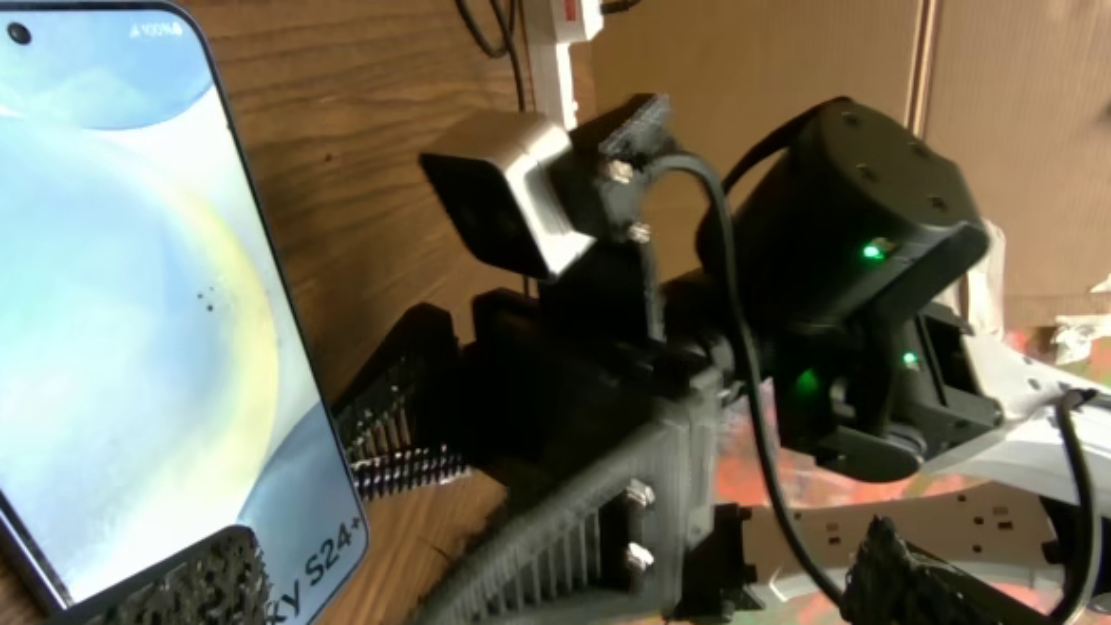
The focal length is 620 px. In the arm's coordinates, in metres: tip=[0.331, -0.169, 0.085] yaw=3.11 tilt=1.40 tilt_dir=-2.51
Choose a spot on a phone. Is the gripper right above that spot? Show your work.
Phone: pixel (147, 434)
Where the gripper would land: (76, 538)
Gap right in the picture ≈ 0.011 m
Gap up in the picture ≈ 0.020 m
Picture right, in the arm's axes = (cos(yaw), sin(yaw)) = (cos(3.11), sin(3.11)) = (-1.000, 0.032)
Picture up, in the arm's axes = (-sin(yaw), cos(yaw)) = (-0.032, -1.000)
Move = gap right · picture right + gap up · picture up = 0.011 · (-1.000, 0.032) + 0.020 · (-0.032, -1.000) = (-0.012, -0.020) m
New position = tip + move = (0.331, -0.169) + (-0.012, -0.020) = (0.319, -0.189) m
Distance to move = √((-0.012)² + (-0.020)²) = 0.023 m
Lined up (within 0.02 m)? 0.023 ≥ 0.02, so no
